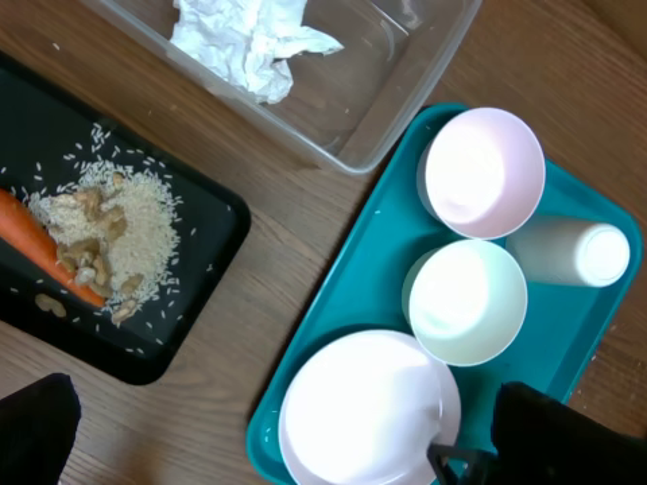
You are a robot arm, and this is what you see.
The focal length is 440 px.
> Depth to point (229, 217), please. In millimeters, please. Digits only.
405
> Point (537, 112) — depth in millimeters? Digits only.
477
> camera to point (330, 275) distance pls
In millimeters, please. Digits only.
424
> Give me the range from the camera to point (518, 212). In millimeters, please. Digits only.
428
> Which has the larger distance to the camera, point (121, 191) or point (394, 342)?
point (394, 342)
